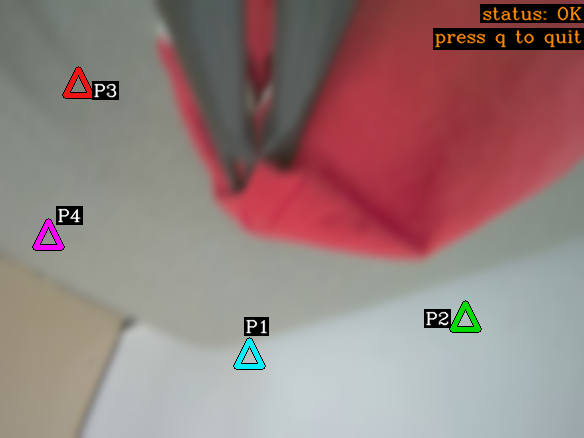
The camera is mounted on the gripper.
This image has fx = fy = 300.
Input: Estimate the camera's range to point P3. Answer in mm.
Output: ~199 millimeters
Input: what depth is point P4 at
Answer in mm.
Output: ~322 millimeters
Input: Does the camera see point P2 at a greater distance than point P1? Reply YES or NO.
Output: NO
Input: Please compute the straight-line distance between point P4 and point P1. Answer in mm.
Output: ~494 millimeters
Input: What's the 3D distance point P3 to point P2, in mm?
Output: ~548 millimeters
